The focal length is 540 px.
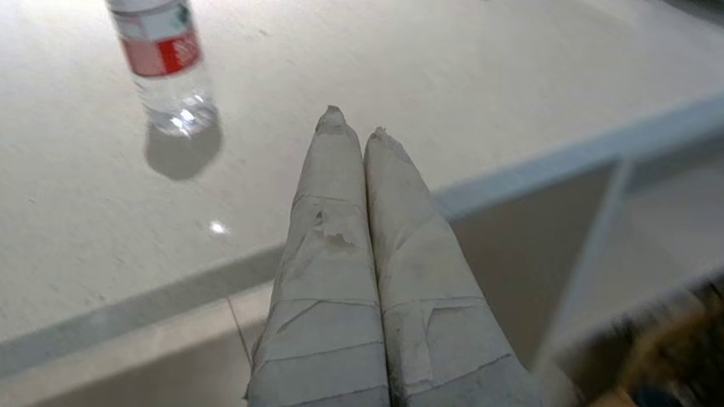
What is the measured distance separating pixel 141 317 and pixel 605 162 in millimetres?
423

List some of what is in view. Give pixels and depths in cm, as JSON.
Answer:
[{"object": "bottle", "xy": [153, 23], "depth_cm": 39.8}]

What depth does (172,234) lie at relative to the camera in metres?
0.39

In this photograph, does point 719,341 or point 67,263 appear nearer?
point 67,263

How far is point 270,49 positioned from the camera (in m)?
0.57

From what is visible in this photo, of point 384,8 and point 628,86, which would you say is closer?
point 628,86

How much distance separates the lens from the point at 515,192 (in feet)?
1.54

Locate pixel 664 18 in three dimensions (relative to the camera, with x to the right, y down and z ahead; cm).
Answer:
(32.6, -20.1, 60.7)

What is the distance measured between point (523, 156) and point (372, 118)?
0.13 meters

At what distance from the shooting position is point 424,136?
0.47 meters

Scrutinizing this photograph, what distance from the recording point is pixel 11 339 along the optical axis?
1.075ft

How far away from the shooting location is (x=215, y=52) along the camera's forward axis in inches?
22.49

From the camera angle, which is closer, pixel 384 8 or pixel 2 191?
pixel 2 191

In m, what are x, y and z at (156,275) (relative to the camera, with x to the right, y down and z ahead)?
(-0.142, 0.050, 0.364)

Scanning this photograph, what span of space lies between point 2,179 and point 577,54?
551 millimetres

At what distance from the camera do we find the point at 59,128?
47.9cm

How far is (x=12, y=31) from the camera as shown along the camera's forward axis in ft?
2.03

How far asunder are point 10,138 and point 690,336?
1.04m
